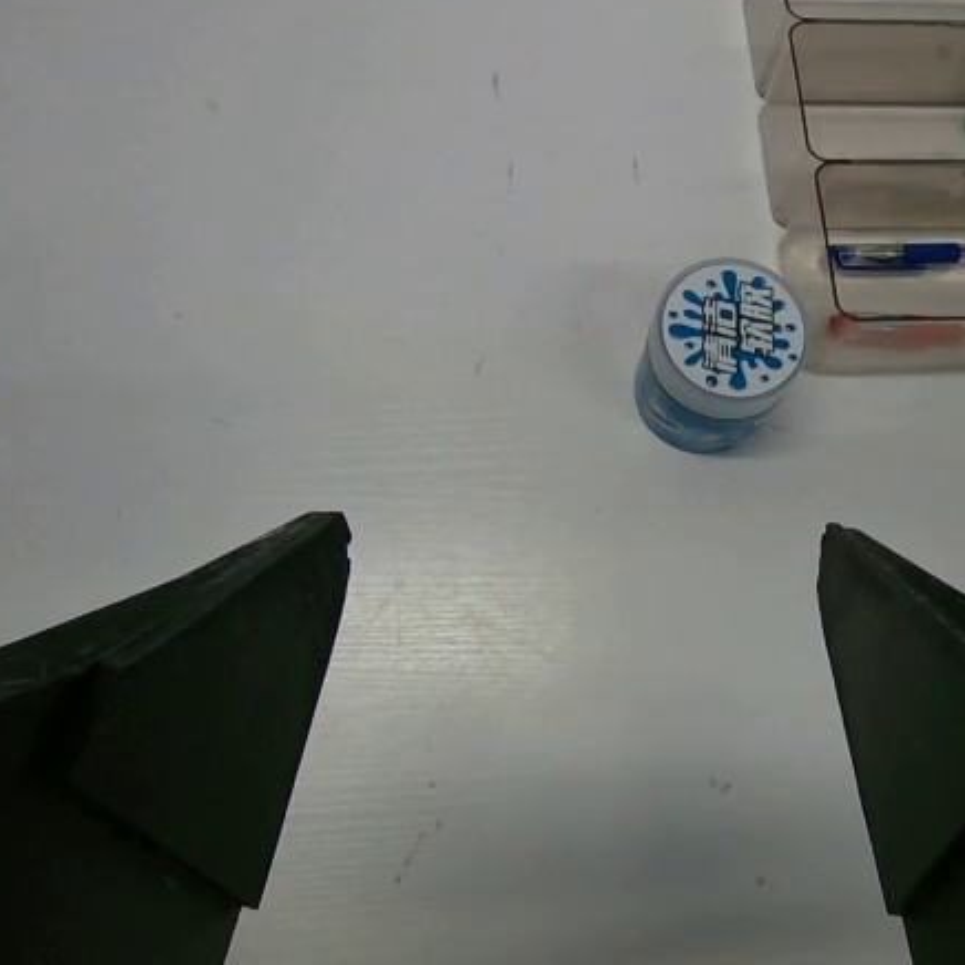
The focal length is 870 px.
From the end effector fingertips to the blue pen it is 33.4 cm.
